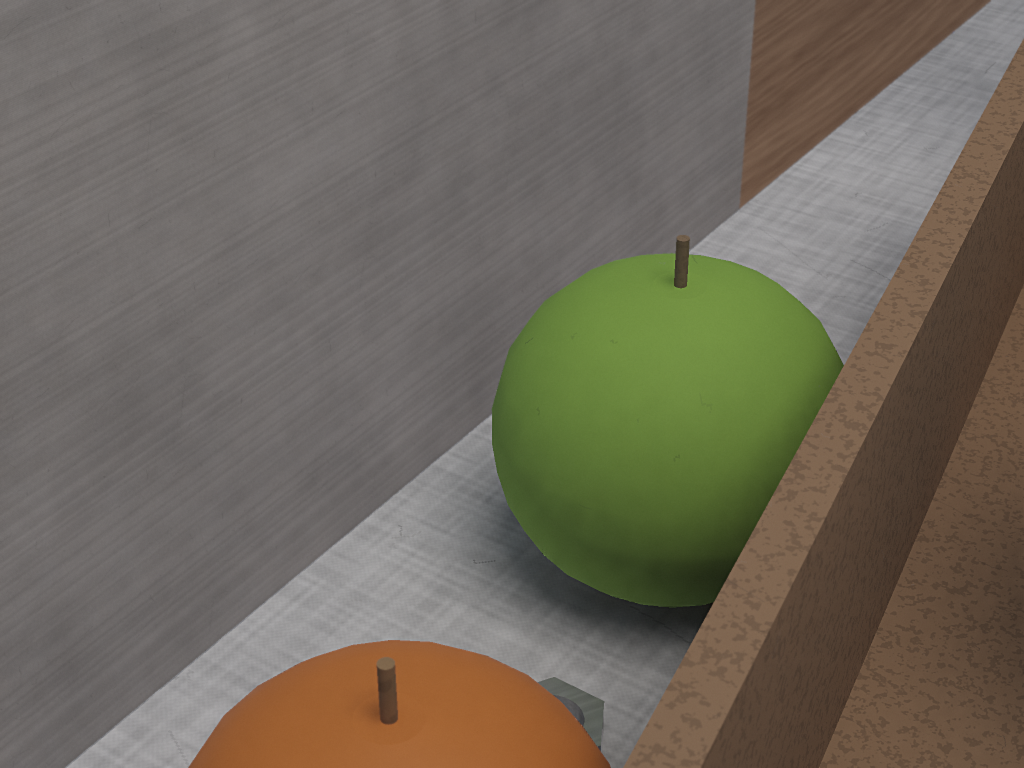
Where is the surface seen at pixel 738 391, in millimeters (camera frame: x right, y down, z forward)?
(41, 1, 317)

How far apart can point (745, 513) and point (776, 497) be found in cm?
5.6

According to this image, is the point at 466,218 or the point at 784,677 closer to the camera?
the point at 784,677

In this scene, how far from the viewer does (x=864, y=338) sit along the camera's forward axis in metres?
0.301

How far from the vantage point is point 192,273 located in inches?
24.04

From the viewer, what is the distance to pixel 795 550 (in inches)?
9.98

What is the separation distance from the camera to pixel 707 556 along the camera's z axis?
1.061 feet

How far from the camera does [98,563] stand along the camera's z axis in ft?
2.027

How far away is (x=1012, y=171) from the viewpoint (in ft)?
1.232

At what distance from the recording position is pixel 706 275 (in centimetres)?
33.6

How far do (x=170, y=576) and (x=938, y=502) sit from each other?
0.356 metres

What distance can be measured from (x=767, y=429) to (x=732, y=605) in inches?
3.11

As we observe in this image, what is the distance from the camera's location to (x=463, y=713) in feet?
0.794

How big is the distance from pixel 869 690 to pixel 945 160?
0.237 meters

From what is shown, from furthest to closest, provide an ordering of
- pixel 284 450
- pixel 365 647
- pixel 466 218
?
1. pixel 466 218
2. pixel 284 450
3. pixel 365 647

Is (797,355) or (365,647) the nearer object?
(365,647)

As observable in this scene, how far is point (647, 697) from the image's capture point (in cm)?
33.5

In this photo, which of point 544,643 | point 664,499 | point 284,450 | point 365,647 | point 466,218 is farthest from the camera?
point 466,218

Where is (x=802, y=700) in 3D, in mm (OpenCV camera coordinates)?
(47, 51, 280)

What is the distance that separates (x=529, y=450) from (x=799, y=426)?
51 millimetres

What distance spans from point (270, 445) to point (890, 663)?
15.14 inches

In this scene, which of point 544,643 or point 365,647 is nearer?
point 365,647

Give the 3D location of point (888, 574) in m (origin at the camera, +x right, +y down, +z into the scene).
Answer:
(0.074, 0.037, 0.342)
